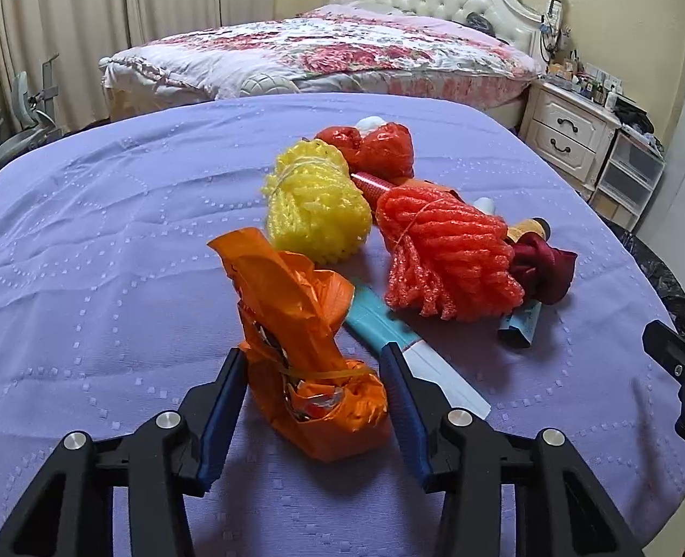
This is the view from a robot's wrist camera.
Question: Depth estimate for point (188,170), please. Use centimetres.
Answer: That's 24.6 centimetres.

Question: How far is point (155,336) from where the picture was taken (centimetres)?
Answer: Approximately 14.1 centimetres.

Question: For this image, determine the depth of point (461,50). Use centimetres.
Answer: Estimated at 103.8 centimetres.

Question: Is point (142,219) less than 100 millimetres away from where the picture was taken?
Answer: No

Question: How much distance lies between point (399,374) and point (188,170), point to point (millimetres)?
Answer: Estimated: 240 millimetres.

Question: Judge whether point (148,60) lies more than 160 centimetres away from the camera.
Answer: No

